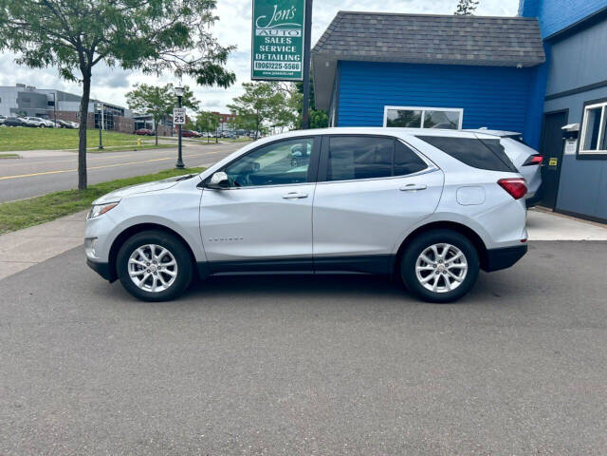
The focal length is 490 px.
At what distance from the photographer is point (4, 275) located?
6016mm

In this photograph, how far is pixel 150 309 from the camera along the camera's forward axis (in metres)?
4.88

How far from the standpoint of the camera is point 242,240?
4965 millimetres

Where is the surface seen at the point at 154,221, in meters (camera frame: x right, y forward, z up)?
(-1.51, 4.91, 0.06)

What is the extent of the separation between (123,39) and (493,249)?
9.69m

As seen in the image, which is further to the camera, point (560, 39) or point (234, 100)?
point (234, 100)

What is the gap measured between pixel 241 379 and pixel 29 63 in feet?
39.5

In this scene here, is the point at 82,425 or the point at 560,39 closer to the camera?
the point at 82,425

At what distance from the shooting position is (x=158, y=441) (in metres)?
2.69

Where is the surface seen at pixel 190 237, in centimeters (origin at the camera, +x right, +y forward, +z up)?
(-115, 495, -9)

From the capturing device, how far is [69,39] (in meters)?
11.5

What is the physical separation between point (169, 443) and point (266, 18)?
9.02 m

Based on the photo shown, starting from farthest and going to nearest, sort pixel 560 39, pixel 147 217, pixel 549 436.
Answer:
pixel 560 39
pixel 147 217
pixel 549 436

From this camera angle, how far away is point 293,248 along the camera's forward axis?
16.3 feet

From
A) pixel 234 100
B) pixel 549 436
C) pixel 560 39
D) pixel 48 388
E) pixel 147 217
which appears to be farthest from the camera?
pixel 234 100

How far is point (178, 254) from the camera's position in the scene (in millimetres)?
4973

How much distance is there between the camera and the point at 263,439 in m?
2.71

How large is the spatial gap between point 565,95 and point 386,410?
1109 centimetres

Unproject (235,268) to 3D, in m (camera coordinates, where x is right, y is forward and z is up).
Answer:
(-0.70, 5.01, -0.41)

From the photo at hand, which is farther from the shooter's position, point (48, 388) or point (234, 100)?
point (234, 100)

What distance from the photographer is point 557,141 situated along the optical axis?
11914 millimetres

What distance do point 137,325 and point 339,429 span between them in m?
2.39

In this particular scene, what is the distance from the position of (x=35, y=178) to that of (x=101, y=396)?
55.0 ft
